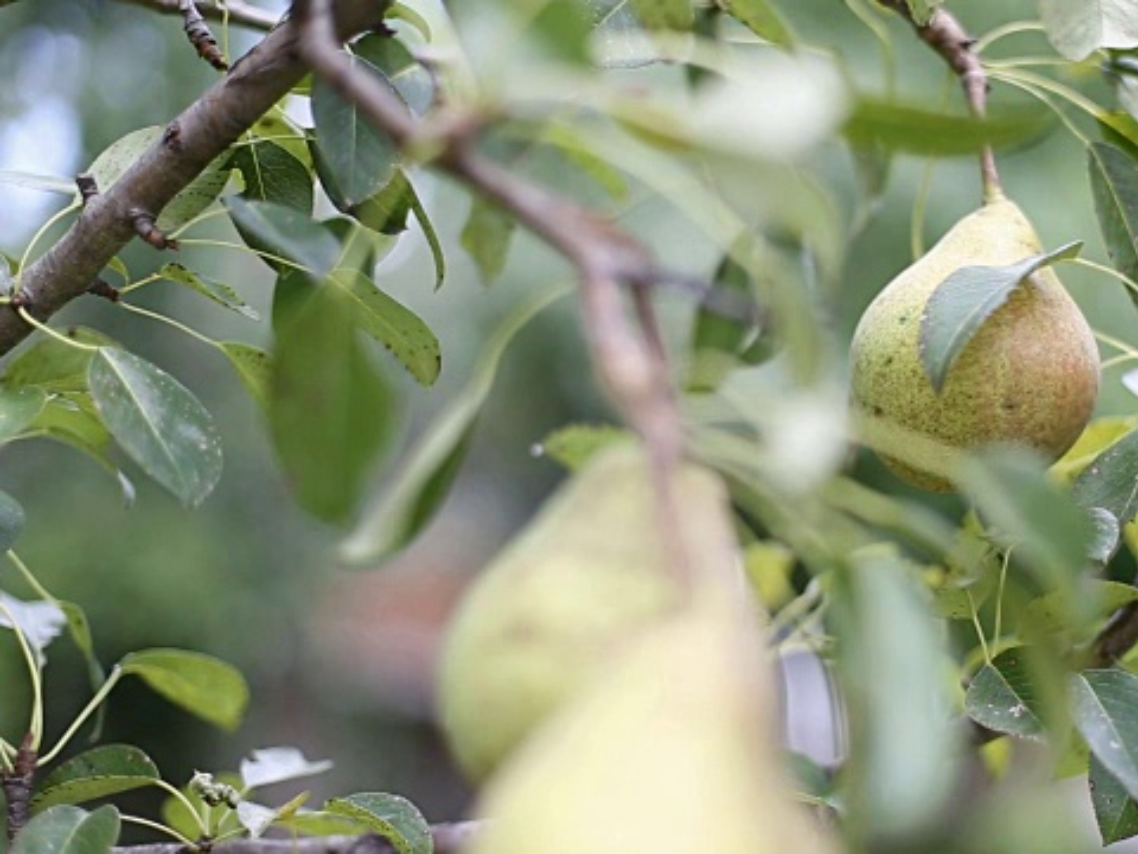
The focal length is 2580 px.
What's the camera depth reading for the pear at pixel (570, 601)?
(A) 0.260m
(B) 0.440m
B
